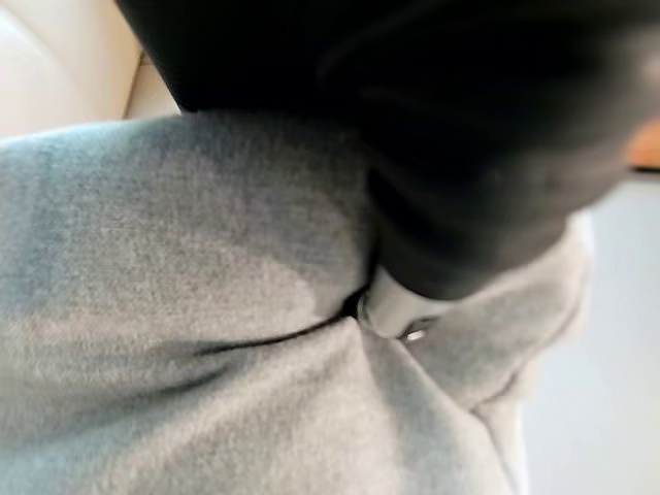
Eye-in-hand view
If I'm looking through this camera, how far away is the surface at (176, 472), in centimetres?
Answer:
roughly 7.2 cm
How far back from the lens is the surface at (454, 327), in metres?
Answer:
roughly 0.096 m
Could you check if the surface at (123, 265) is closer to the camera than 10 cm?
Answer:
yes
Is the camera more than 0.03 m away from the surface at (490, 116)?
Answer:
yes
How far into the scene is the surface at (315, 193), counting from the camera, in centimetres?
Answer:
roughly 7.5 cm
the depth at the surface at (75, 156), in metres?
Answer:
roughly 0.066 m
